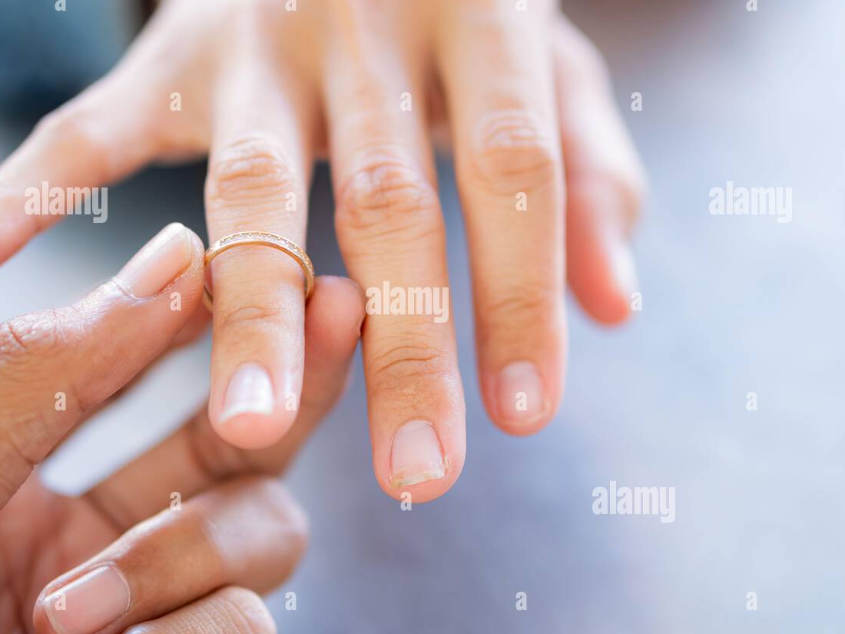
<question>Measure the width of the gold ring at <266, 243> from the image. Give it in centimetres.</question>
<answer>1.9 cm.</answer>
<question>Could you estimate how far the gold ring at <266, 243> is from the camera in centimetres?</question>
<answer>19.5 cm.</answer>
